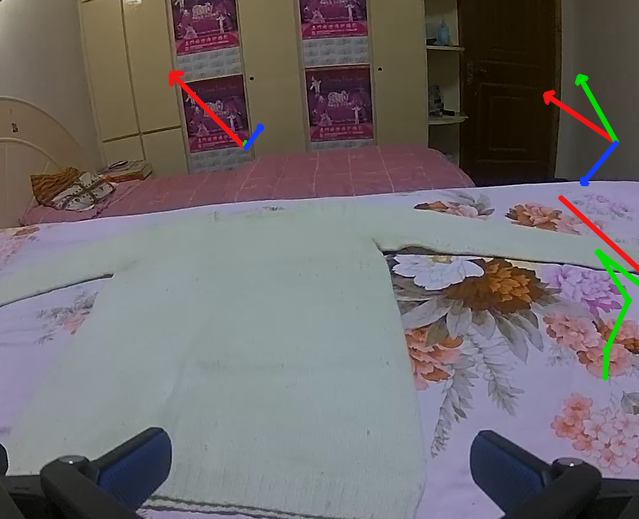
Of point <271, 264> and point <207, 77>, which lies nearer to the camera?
point <271, 264>

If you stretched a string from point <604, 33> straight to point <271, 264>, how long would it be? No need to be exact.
3.1 m

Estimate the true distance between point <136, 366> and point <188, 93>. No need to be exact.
2.5 m

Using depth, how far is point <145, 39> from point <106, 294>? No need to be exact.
2.5 m

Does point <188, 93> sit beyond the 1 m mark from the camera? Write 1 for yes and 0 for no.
1

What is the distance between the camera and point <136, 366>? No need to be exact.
0.4 m

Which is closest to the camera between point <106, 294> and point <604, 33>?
point <106, 294>

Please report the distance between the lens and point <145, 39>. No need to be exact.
2.4 m

